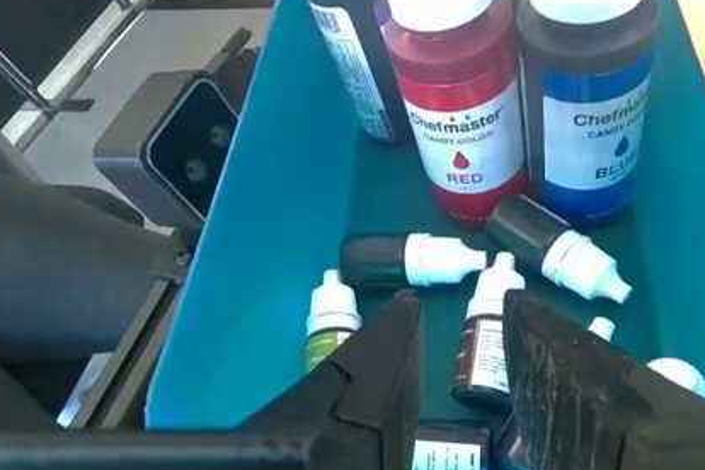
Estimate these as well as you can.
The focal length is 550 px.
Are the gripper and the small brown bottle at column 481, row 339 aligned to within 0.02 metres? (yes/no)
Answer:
No.
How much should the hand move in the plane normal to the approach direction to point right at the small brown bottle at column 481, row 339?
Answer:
0.008 metres right, 0.030 metres down.
